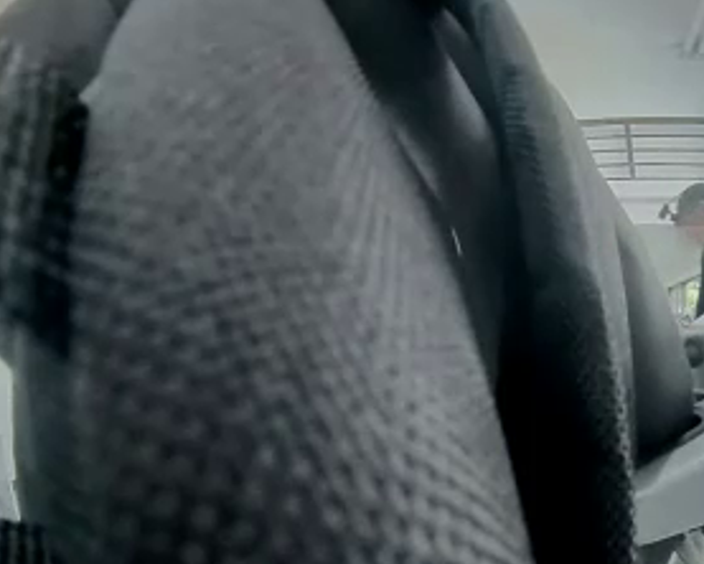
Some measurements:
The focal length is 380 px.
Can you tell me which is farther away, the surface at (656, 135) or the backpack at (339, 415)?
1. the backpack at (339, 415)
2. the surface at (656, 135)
2

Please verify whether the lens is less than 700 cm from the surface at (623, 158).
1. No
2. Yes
2

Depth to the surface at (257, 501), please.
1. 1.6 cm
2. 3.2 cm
2

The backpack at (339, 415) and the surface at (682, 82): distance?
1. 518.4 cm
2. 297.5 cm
1

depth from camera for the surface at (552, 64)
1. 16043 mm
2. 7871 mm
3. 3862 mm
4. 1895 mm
3

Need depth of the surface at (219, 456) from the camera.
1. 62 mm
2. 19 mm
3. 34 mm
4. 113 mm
3

